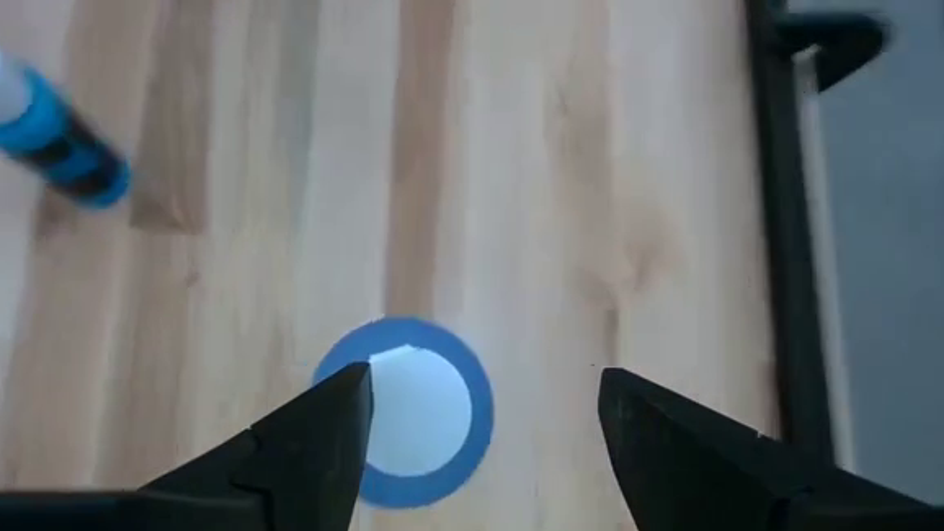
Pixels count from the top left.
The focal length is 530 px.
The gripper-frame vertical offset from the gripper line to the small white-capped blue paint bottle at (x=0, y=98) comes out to 5.6 cm up.
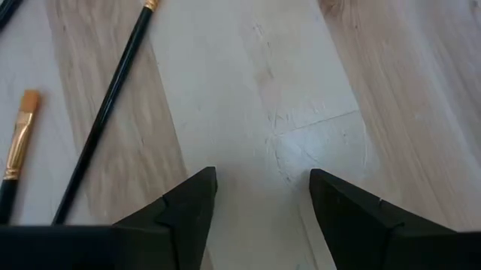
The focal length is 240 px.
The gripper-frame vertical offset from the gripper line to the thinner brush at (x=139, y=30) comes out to 6.2 cm up.
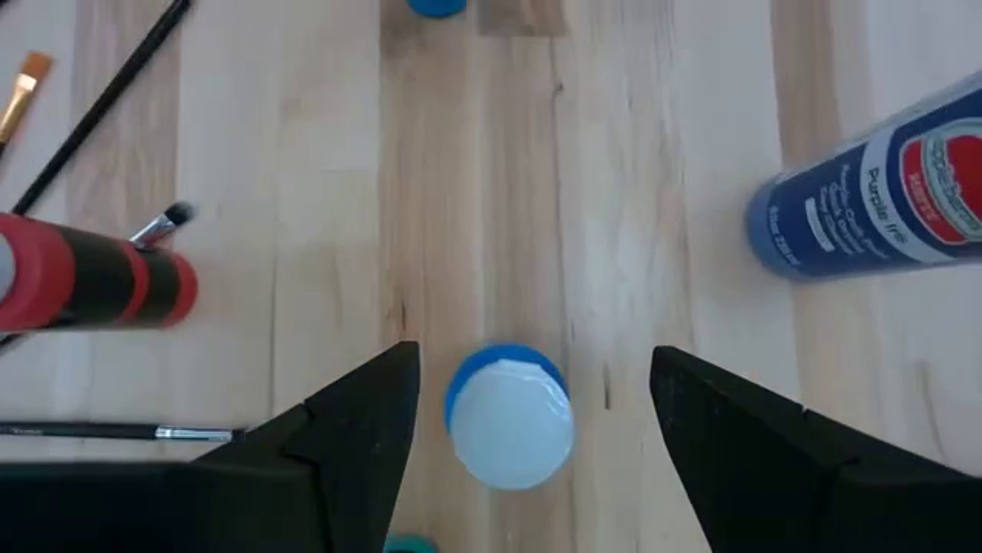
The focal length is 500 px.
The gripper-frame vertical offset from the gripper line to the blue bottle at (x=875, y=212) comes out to 2.3 cm up.
